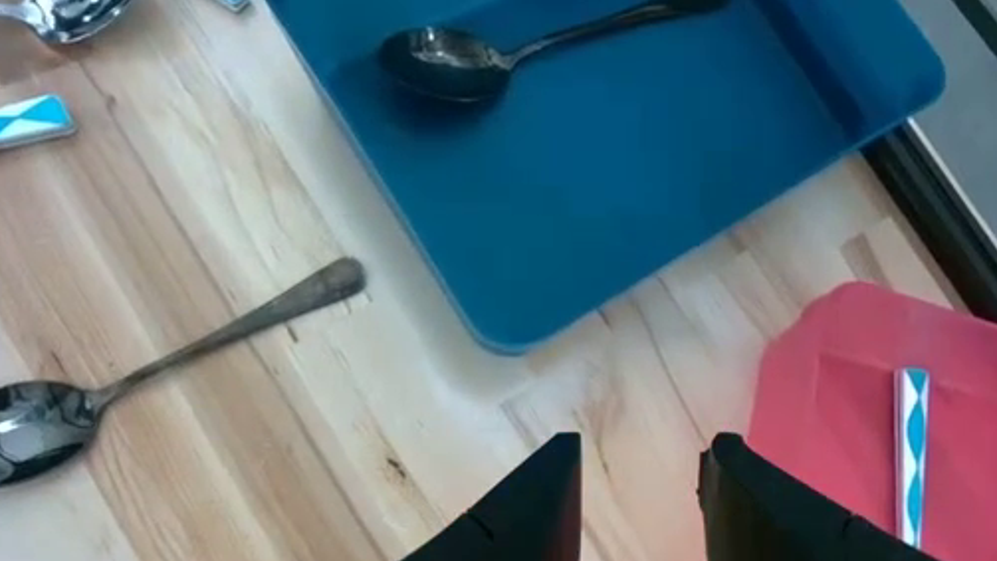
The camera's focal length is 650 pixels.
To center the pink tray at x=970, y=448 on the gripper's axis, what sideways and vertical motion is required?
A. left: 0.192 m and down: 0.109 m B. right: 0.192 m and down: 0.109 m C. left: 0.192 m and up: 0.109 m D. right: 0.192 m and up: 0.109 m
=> B. right: 0.192 m and down: 0.109 m
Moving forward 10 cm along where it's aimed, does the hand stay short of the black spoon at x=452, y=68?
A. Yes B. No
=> A. Yes
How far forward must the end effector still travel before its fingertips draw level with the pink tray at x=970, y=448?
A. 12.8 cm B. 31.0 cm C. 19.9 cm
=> C. 19.9 cm
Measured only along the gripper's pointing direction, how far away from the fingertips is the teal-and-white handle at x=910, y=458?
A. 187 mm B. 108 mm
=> A. 187 mm
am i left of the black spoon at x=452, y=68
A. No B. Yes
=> A. No
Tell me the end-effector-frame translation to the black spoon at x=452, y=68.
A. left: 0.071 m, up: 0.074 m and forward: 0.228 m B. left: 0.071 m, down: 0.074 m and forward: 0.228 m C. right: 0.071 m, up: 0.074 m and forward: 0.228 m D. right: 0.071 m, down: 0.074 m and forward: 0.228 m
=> A. left: 0.071 m, up: 0.074 m and forward: 0.228 m
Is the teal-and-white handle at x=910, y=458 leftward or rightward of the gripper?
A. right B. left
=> A. right
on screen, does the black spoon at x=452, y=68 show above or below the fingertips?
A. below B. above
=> B. above
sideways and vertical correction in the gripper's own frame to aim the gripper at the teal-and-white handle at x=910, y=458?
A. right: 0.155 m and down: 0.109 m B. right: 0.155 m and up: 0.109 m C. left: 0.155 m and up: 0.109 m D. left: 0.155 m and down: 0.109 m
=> A. right: 0.155 m and down: 0.109 m
